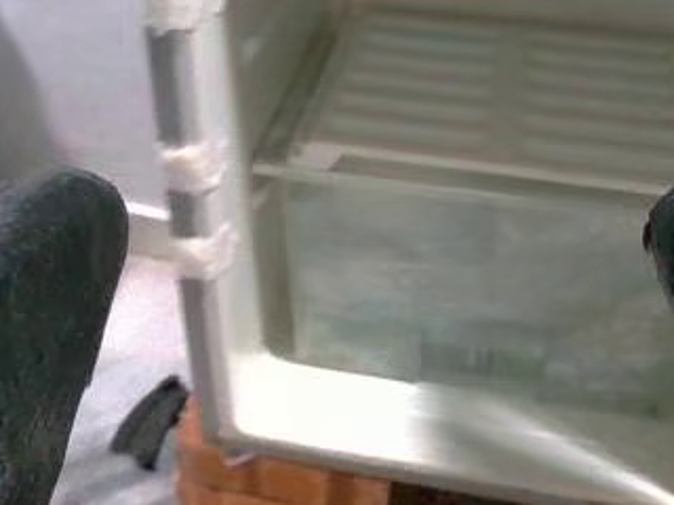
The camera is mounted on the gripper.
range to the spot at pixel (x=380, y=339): 0.74 m
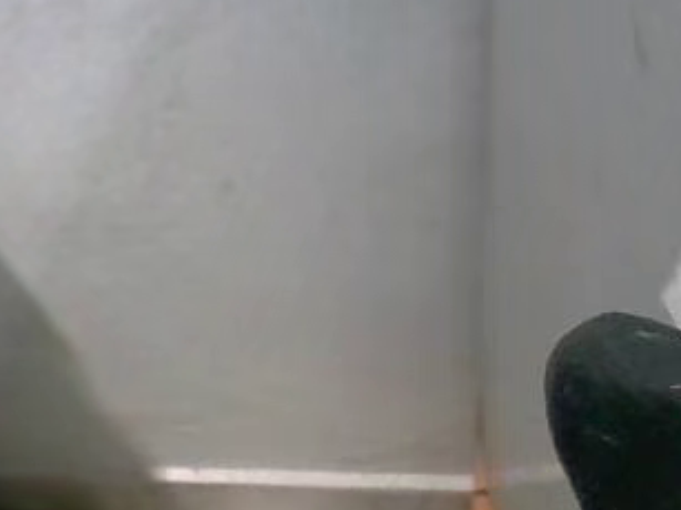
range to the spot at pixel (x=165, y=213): 0.80 m
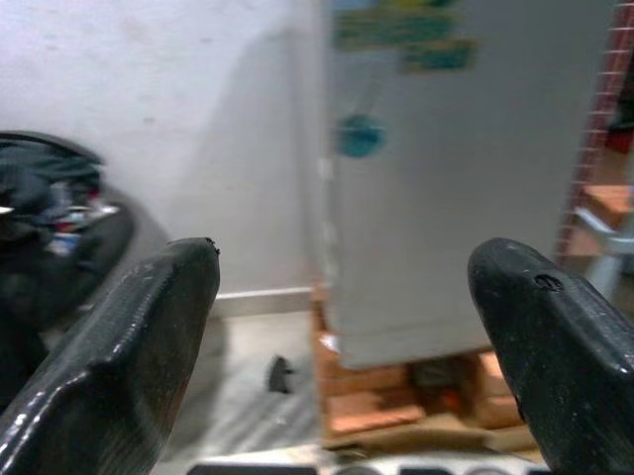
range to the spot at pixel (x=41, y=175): 0.87 m
